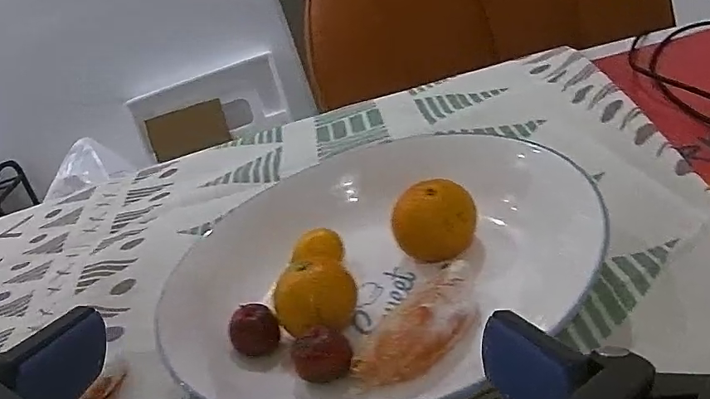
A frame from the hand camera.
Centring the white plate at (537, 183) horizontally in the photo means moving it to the left.
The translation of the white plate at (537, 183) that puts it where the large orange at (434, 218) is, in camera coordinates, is 5.2 cm left, 1.6 cm down and 0.4 cm forward.
